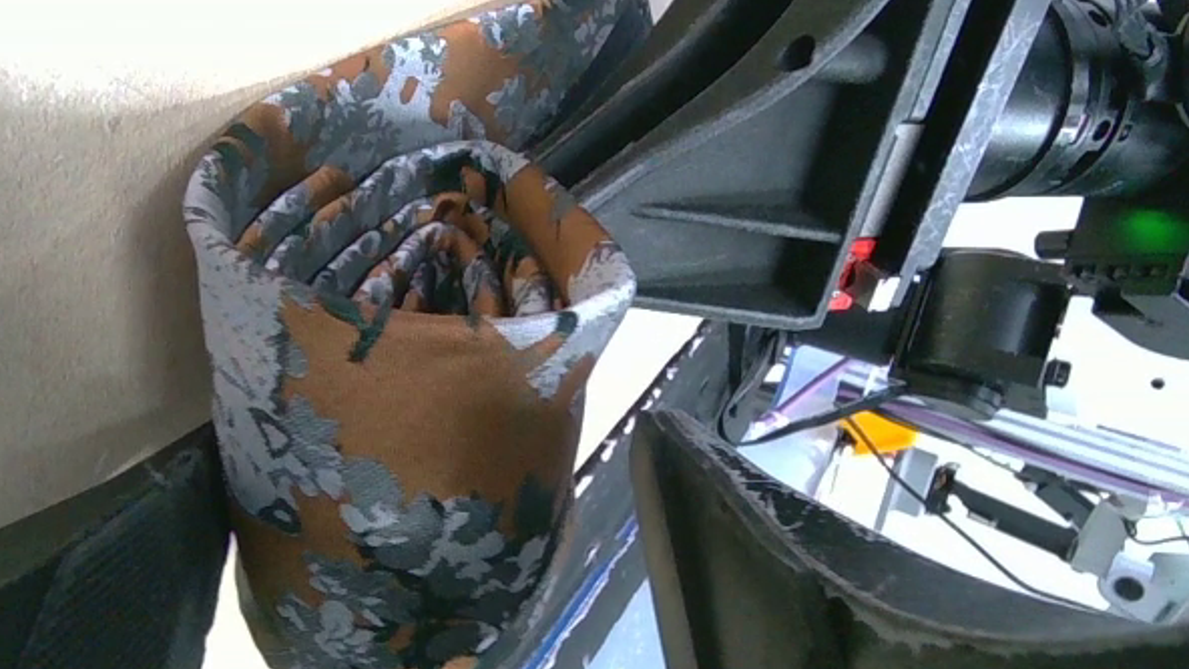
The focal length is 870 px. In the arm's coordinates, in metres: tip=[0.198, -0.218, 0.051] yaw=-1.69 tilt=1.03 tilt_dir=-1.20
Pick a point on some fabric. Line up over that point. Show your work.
Fabric: pixel (418, 286)
Where the gripper would land: (453, 431)
Error right in the picture ≈ 0.003 m
Error up in the picture ≈ 0.023 m
Picture right, in the arm's axes = (cos(yaw), sin(yaw)) = (cos(-1.69), sin(-1.69)) = (-0.119, -0.993)
Picture up, in the arm's axes = (-sin(yaw), cos(yaw)) = (0.993, -0.119)
Move = error right × picture right + error up × picture up = 0.003 × (-0.119, -0.993) + 0.023 × (0.993, -0.119) = (0.022, -0.006) m
New position = tip + move = (0.198, -0.218) + (0.022, -0.006) = (0.220, -0.224) m
Distance to move = √(0.022² + (-0.006)²) = 0.023 m
Lined up before the move (within 0.02 m)? 0.023 ≥ 0.02, so no
